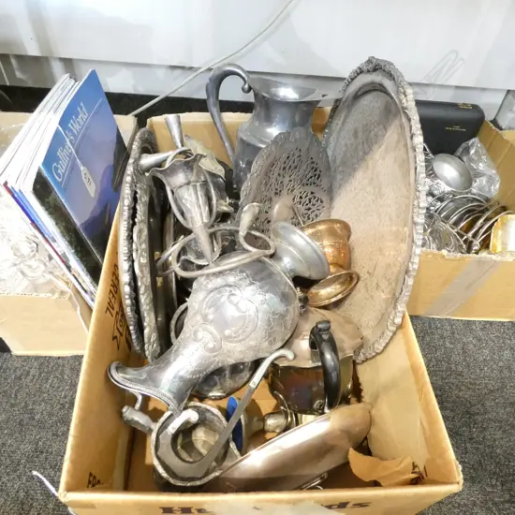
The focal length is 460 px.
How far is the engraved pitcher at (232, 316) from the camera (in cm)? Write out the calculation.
Edge pixels: (121, 388), (320, 248)
Physical size ≈ 31.1 cm
Size in the image = √((320 - 121)² + (388 - 248)²) = 243 px
Depth = focal length · physical size / size in the image = 460 · 31.1 / 243 = 58.9 cm
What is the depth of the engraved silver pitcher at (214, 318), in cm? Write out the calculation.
Edge pixels: (120, 387), (321, 249)
Physical size ≈ 31.1 cm
Size in the image = √((321 - 120)² + (387 - 249)²) = 244 px
Depth = focal length · physical size / size in the image = 460 · 31.1 / 244 = 58.6 cm
